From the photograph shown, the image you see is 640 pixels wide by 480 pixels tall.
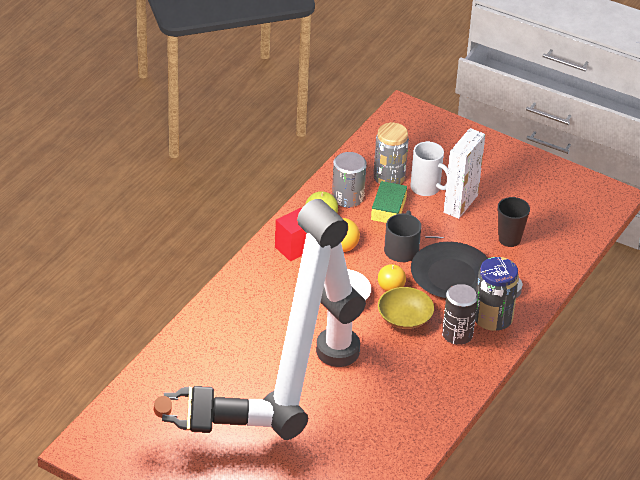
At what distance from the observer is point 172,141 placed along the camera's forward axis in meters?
5.80

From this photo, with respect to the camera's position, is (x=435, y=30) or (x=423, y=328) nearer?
(x=423, y=328)

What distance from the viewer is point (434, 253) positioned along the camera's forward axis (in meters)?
4.51

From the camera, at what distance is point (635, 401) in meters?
5.21

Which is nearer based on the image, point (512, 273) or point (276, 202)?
point (512, 273)

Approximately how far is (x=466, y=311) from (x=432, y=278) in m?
0.23

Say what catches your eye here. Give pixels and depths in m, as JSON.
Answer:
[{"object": "can", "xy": [349, 179], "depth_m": 4.564}, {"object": "mug", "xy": [402, 237], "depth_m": 4.450}]

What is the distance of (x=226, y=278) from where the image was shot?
14.572 ft

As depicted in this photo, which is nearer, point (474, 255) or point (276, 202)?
point (474, 255)

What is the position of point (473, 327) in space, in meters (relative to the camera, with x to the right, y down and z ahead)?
(0.324, 0.184, 4.306)

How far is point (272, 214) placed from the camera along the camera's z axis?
5.68m

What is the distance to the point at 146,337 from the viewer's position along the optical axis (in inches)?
209.12

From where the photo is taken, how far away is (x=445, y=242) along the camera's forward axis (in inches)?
178.17

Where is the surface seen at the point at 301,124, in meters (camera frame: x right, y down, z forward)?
(-0.053, -0.334, 5.904)

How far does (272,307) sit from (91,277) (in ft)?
3.94

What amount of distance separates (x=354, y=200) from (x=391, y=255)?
18.5cm

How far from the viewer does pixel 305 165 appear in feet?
19.17

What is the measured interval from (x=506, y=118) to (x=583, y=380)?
0.75m
